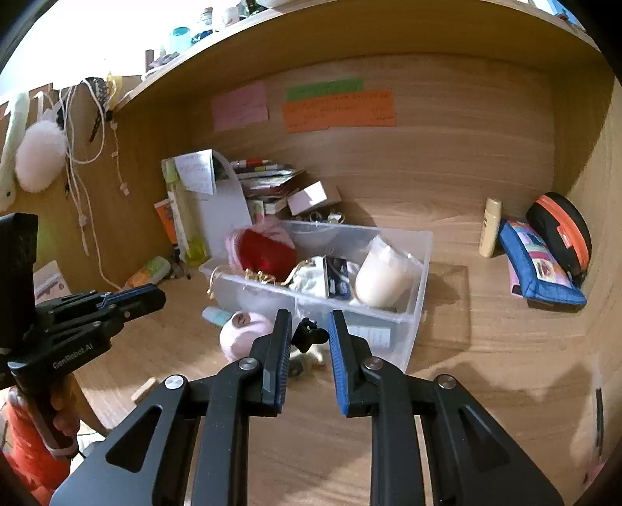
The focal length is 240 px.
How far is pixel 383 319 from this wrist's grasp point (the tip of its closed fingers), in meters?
0.073

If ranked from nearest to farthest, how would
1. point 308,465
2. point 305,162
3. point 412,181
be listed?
point 308,465
point 412,181
point 305,162

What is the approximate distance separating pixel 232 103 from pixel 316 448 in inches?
22.77

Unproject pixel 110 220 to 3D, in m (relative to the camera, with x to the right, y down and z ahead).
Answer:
(-0.373, -0.072, 0.340)

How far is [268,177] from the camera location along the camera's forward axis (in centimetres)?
39.8

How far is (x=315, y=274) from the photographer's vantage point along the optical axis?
0.277 m

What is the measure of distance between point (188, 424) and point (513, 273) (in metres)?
0.403

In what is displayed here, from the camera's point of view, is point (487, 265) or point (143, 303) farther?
point (487, 265)

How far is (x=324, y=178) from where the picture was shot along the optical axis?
0.438 m

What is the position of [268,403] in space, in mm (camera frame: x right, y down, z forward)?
(-12, 45, 65)

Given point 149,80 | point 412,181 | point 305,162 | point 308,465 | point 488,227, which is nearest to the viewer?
point 308,465

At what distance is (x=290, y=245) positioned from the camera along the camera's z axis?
0.373 meters

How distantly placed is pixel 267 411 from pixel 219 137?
55.2 cm

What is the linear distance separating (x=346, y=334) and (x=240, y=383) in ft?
0.157

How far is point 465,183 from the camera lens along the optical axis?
0.334 meters

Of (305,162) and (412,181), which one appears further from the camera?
(305,162)

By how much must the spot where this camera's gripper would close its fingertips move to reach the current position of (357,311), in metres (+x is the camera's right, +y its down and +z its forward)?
(0.039, 0.005, 0.056)

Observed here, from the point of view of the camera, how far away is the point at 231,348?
219mm

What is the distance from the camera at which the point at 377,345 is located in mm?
201

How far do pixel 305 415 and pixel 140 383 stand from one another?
0.201 m

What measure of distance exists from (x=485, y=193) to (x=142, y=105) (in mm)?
651

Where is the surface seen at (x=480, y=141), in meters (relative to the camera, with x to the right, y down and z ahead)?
(0.287, -0.194, 0.285)

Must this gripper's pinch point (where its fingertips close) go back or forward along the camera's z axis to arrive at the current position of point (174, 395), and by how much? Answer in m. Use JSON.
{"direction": "back", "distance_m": 0.072}

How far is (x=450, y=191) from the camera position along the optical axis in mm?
353

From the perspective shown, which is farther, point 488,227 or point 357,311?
point 488,227

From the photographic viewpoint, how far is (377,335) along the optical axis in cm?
19.7

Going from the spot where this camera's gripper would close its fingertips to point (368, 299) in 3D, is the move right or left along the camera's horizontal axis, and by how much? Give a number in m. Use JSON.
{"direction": "right", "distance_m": 0.064}
